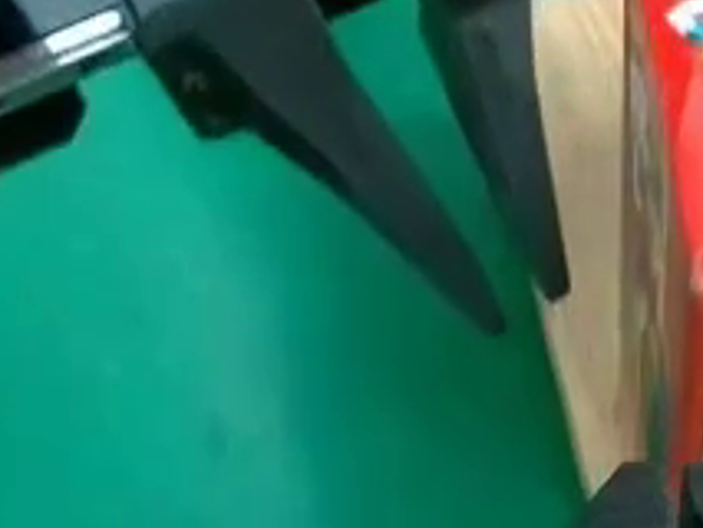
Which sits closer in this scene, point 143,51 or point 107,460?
point 143,51

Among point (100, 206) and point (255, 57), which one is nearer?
point (255, 57)

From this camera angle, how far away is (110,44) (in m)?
0.212

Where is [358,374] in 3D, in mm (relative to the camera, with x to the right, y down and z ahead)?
(3, 32, 316)

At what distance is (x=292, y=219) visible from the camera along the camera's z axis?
36.4 cm

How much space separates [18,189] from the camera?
39.5 centimetres

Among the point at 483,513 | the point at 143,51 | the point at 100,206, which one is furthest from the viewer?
the point at 100,206

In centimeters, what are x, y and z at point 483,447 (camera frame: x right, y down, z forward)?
(3.6, 5.0, 29.1)

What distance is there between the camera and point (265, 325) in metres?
0.335

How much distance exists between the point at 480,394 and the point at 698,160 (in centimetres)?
19.0

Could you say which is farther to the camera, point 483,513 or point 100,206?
point 100,206

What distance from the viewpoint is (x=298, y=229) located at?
1.185 ft

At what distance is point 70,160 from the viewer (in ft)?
1.319

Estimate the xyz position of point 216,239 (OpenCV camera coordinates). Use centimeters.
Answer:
(-4.1, -0.7, 36.3)

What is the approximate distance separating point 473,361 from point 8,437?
13.0cm

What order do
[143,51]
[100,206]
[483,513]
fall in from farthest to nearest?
[100,206], [483,513], [143,51]

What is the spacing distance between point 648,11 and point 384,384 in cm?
18.7

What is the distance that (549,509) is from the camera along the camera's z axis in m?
0.274

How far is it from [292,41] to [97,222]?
19.8cm

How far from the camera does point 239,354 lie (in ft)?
1.077

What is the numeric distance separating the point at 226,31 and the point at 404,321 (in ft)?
0.492

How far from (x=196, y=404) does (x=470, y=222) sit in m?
0.102

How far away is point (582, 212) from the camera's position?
0.933 feet
